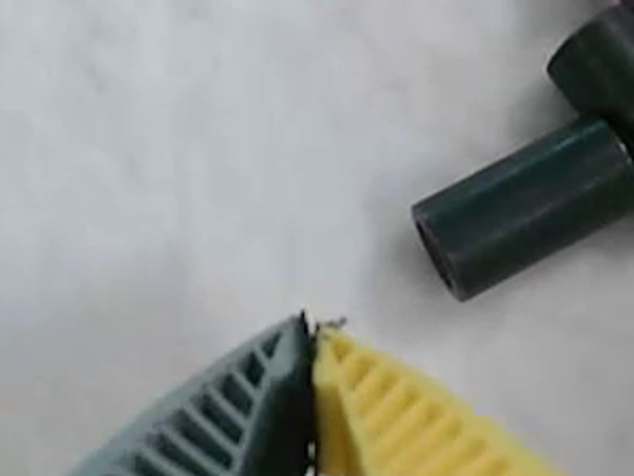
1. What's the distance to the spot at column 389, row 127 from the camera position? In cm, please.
About 18.2 centimeters
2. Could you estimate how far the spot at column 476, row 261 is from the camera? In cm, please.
About 16.3 centimeters
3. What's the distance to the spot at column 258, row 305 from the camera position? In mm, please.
About 176 millimeters
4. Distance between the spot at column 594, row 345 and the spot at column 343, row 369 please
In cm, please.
About 6.2 centimeters
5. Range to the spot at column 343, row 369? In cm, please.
About 12.6 centimeters
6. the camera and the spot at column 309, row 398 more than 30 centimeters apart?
No
